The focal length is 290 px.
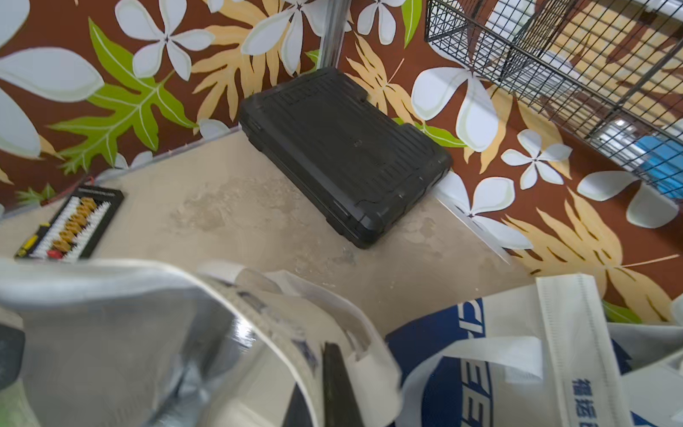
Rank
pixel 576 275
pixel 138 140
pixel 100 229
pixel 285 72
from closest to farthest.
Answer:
1. pixel 576 275
2. pixel 100 229
3. pixel 138 140
4. pixel 285 72

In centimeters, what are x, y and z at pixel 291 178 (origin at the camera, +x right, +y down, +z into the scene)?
(-9.8, -6.3, 53.8)

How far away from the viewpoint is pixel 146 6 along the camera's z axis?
1.255ft

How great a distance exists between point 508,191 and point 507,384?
40.1 cm

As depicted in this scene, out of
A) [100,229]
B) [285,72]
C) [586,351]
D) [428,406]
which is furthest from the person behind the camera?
[285,72]

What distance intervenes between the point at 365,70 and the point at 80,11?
0.517 meters

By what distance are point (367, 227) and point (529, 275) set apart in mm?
351

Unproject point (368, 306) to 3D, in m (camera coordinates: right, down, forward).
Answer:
(0.039, 0.133, 0.461)

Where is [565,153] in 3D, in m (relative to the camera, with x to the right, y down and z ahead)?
(0.343, -0.088, 0.471)

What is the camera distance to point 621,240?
0.472m

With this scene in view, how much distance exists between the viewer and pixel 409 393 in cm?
29.6

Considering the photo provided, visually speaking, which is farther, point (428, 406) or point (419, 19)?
point (419, 19)

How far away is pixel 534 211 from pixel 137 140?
0.740m

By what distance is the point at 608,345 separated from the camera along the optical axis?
19.9cm

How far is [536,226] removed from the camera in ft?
1.817

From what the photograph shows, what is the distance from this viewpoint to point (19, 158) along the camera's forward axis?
0.395 m

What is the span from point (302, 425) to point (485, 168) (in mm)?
591

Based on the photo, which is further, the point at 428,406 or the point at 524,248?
the point at 524,248

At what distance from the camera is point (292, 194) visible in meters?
0.541

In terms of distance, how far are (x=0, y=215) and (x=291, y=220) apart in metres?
0.476

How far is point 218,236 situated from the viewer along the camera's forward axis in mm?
462

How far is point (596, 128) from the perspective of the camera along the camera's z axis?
0.314 metres

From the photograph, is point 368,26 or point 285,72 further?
point 285,72
